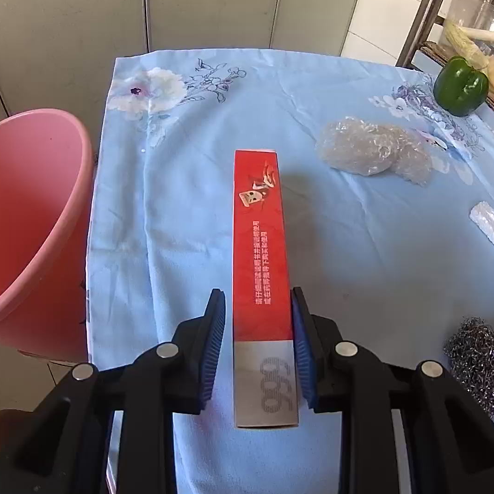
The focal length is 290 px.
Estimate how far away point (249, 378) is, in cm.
9.1
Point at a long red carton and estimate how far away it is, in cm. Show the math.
Pixel: (261, 305)
Opposite edges: (232, 289), (289, 287)
Size in the image = √((289 - 232)² + (289 - 287)²) = 57 px
True size ≈ 2.3 cm
Depth = focal length × true size / size in the image = 290 × 2.3 / 57 = 11.7 cm
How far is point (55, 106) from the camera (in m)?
0.534
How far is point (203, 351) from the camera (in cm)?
8.1
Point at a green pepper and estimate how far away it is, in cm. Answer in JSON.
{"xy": [462, 88], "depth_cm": 28.4}
